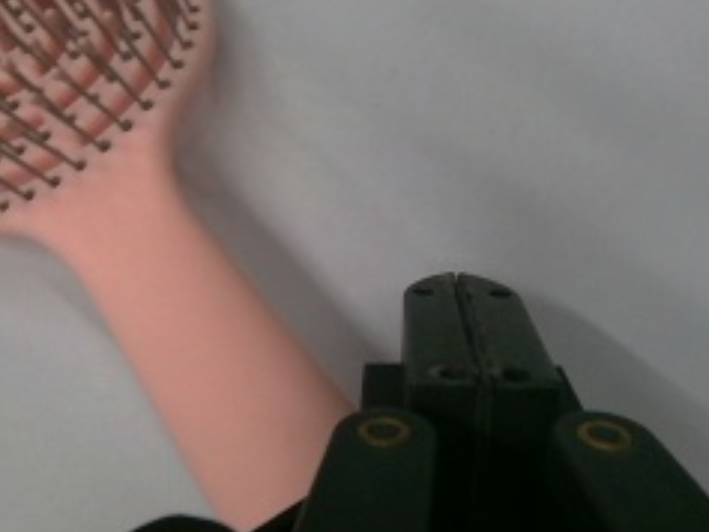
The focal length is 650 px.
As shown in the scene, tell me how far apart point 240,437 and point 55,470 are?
7.0cm

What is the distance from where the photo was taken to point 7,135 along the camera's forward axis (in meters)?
0.135

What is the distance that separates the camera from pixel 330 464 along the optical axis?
0.216 feet

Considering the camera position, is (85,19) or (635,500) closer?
(635,500)

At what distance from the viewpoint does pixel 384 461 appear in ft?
0.215

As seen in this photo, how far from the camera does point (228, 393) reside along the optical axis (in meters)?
0.092

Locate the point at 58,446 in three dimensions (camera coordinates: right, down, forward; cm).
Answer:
(-6.2, 3.8, 13.9)

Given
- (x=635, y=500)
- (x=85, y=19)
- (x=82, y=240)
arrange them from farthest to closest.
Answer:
(x=85, y=19) → (x=82, y=240) → (x=635, y=500)

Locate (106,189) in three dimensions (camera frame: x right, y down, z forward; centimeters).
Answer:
(-4.1, -1.3, 10.9)

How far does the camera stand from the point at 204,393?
0.304 feet

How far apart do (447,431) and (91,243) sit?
6.5cm

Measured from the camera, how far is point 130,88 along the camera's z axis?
115 mm

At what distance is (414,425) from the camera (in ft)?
0.234

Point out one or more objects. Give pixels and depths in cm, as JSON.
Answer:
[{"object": "brush handle", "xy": [192, 354], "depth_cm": 9.4}]

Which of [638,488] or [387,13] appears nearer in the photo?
[638,488]

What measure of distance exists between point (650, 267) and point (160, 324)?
0.308 feet

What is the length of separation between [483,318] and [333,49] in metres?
0.082

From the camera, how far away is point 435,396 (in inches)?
2.97
